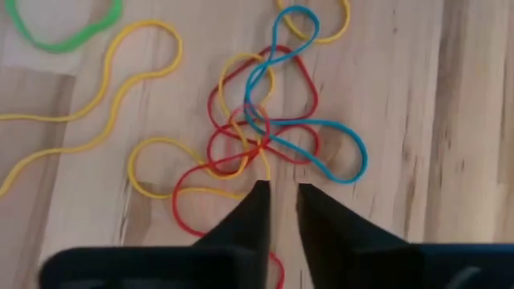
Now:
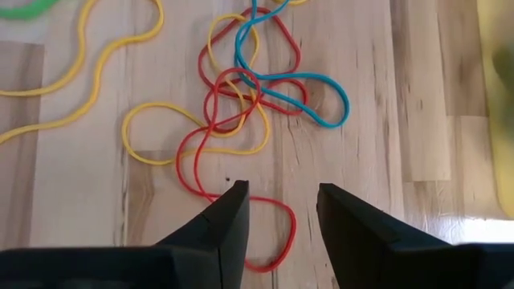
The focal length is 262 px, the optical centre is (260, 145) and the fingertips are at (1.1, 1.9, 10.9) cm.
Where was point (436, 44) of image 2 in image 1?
[497, 94]
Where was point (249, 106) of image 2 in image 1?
[252, 149]
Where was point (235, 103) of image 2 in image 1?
[240, 147]
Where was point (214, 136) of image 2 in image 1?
[214, 177]
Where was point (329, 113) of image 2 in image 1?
[342, 167]
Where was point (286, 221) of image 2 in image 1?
[275, 275]
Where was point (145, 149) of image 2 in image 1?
[147, 181]
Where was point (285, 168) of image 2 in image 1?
[283, 219]
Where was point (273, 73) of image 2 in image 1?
[285, 117]
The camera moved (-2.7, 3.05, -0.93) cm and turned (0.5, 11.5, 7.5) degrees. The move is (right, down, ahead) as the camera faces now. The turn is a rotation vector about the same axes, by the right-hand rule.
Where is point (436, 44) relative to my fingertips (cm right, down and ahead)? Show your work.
In image 1: (497, 94)
Lens distortion: small
Corrected for the turn = (497, 94) rotated by (-0.5, -11.5, -7.5) degrees = (408, 80)
Shift in y = 80 - 44 = 36 px
Pixels from centre = 80 - 145 = -65 px
Depth = (focal length × move down - pixels from centre × move ahead) / shift = (262 × 3.05 - (-65) × (-0.93)) / 36 = (799.1 - 60.45) / 36 = 738.65 / 36 = 20.5 cm
Right of the camera ≈ 13.9 cm
Down from the camera ≈ -8.0 cm
Offset = (right, down, depth) - fingertips = (13.9, -8.0, 20.5) - (1.1, 1.9, 10.9) = (12.8, -9.9, 9.6) cm
Is that point where the fingertips would close? no
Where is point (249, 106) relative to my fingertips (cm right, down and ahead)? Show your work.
In image 1: (252, 149)
Lens distortion: small
Corrected for the turn = (252, 149) rotated by (-0.5, -11.5, -7.5) degrees = (199, 156)
Shift in x = 199 - 249 = -50 px
Pixels from centre = 199 - 260 = -61 px
Depth = (focal length × move right - pixels from centre × move ahead) / shift = (262 × (-2.7) - (-61) × (-0.93)) / (-50) = (-707.4 - 56.73) / (-50) = -764.13 / (-50) = 15.3 cm
Right of the camera = (x - centre x) × depth / focal length = (249 - 260) × 15.3 / 262 = -0.6 cm
Down from the camera = (y - centre y) × depth / focal length = (106 - 145) × 15.3 / 262 = -2.3 cm
Offset = (right, down, depth) - fingertips = (-0.6, -2.3, 15.3) - (1.1, 1.9, 10.9) = (-1.7, -4.2, 4.4) cm
Is that point where the fingertips would close? no
